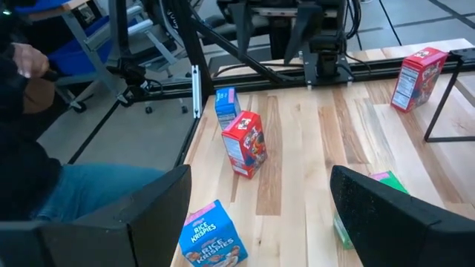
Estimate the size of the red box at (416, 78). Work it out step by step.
Actual size ~ 13.8 cm
Opposite edges: (403, 110), (429, 48)
Size in pixels = sqrt((429 - 403)**2 + (110 - 48)**2) = 67 px
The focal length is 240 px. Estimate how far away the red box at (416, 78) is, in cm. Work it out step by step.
Depth = focal length * actual size / size in pixels = 240 * 13.8 / 67 = 49.4 cm
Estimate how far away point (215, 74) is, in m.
0.849
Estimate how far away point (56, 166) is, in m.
0.650
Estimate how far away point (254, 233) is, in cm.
41.9
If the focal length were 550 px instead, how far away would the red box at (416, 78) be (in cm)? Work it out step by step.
Depth = focal length * actual size / size in pixels = 550 * 13.8 / 67 = 113.3 cm
